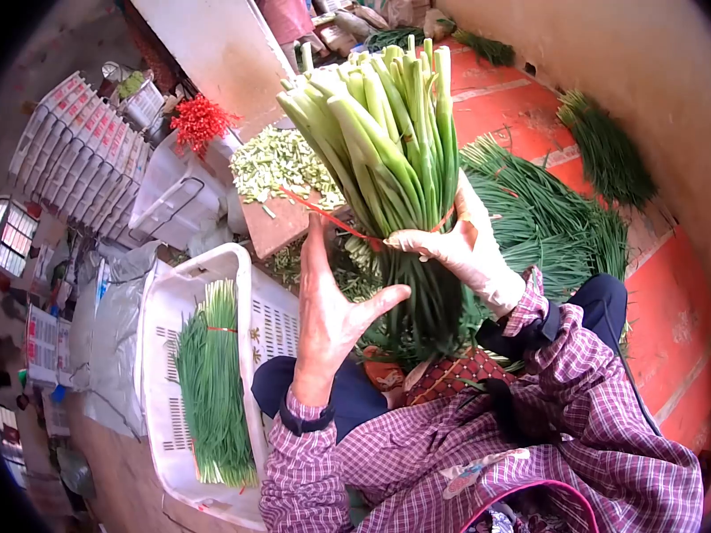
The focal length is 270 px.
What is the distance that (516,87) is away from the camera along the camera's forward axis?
1.012 meters

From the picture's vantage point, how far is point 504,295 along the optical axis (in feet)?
0.773

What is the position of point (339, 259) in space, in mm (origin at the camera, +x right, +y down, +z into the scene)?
(-51, -22, 876)

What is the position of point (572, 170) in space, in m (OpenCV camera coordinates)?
(0.863, -0.393, 0.787)

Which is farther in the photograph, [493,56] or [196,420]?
[493,56]

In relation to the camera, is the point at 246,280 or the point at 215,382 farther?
the point at 215,382

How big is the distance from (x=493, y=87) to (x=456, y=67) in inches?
13.13

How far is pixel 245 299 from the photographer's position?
55.7 cm

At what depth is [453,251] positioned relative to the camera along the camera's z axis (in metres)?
0.234

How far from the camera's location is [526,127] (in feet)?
2.963

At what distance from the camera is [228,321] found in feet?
2.310

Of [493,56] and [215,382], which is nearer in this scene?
[215,382]

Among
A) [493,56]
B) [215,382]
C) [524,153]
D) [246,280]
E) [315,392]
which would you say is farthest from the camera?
[493,56]

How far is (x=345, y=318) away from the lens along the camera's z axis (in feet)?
0.814

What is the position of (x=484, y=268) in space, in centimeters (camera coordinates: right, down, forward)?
(12.1, 0.1, 23.5)

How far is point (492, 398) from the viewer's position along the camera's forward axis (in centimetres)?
38.5

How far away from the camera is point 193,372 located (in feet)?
2.259

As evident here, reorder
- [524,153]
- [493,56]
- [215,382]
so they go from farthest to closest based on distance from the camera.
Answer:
[493,56] → [524,153] → [215,382]

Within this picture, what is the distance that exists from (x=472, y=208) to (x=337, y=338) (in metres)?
0.176

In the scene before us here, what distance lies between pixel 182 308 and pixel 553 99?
1.925m

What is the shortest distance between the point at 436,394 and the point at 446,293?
276 millimetres

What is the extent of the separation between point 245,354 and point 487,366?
0.498 metres

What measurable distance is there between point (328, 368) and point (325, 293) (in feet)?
0.233
